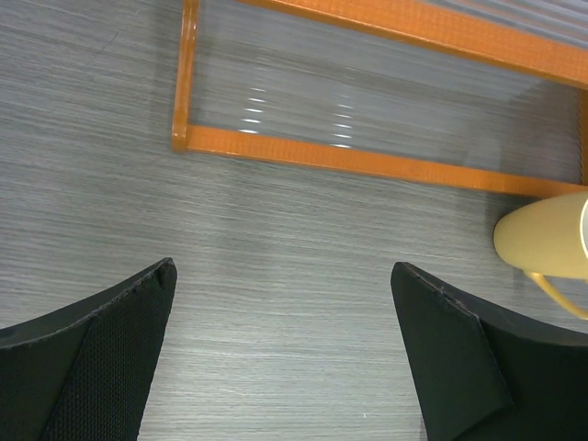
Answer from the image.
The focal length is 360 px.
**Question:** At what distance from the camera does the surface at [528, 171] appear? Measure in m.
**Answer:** 0.413 meters.

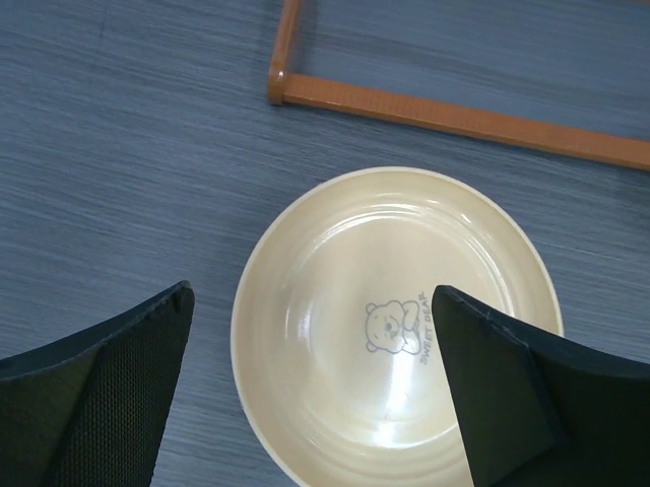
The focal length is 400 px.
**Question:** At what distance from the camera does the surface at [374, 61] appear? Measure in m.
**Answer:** 0.331 meters.

